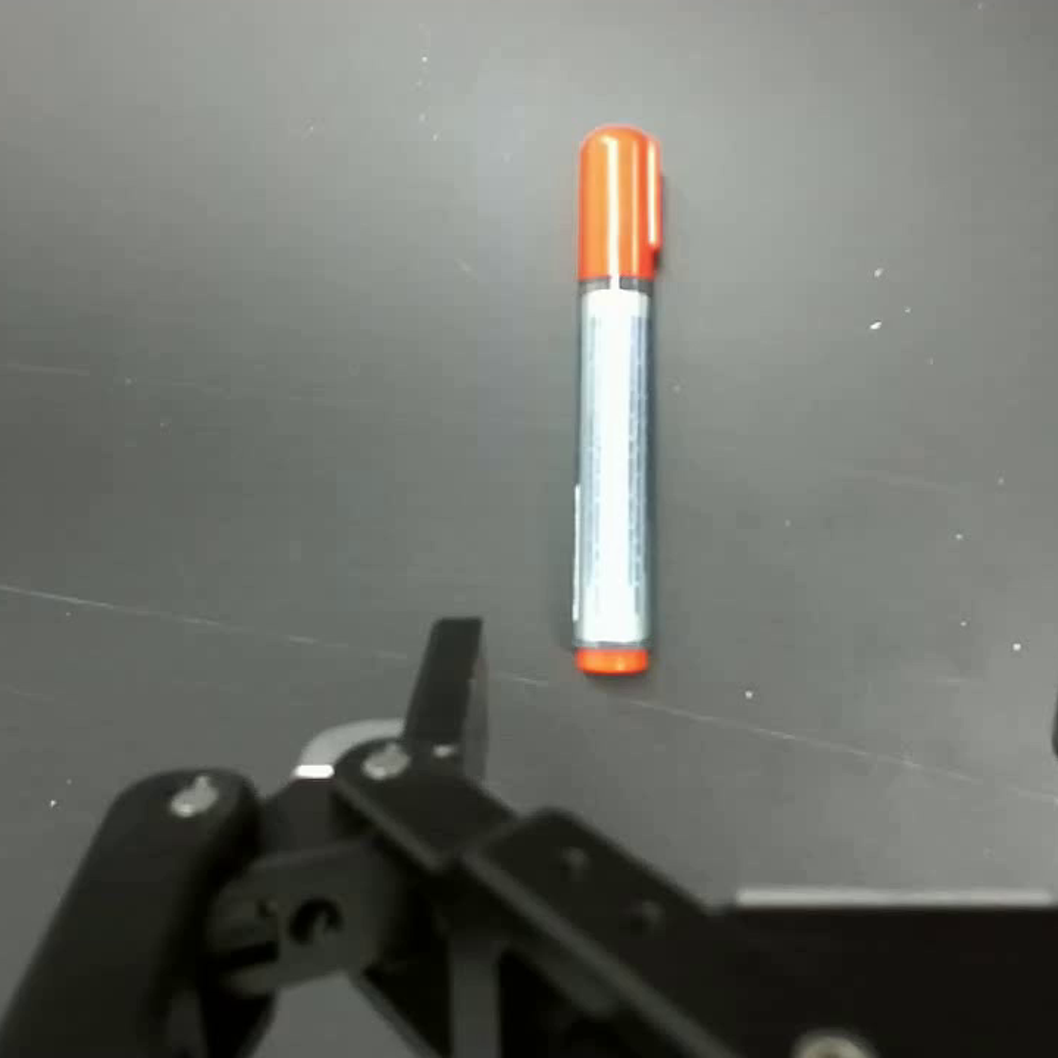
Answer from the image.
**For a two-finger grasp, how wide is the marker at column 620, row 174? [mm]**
17

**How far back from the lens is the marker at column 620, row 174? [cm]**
25.6

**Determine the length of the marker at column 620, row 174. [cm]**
13.2

